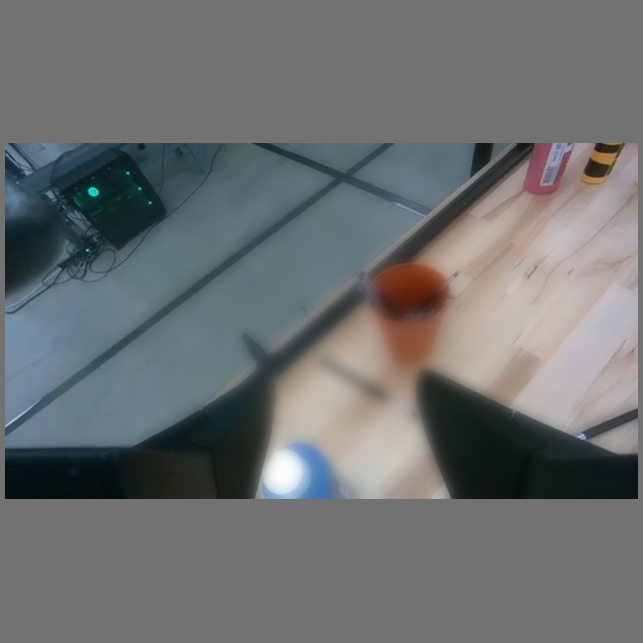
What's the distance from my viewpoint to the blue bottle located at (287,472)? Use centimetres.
20.0 centimeters
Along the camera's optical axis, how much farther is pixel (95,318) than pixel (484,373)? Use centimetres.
162.4 centimeters
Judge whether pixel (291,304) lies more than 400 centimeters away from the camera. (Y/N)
N
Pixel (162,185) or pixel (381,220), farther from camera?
pixel (162,185)
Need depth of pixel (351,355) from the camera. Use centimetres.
42.6 centimeters
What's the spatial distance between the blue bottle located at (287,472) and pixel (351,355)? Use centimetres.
24.0 centimeters
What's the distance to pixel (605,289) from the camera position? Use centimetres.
39.5 centimeters
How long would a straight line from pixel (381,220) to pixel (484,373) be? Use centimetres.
167.4 centimeters
